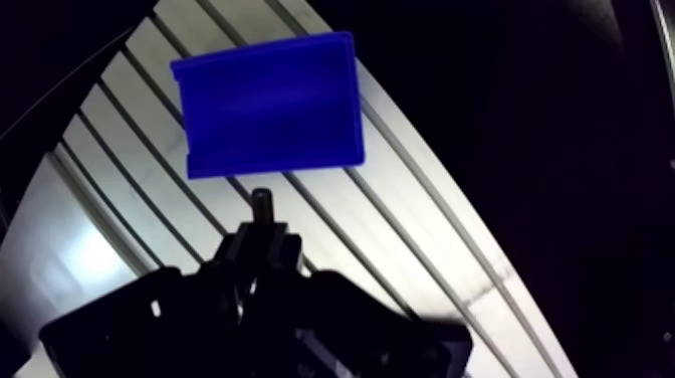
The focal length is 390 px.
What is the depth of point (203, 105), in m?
0.35
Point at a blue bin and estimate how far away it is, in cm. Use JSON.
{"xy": [270, 92], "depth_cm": 35.2}
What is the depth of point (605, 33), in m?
1.07
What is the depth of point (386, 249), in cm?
39.5
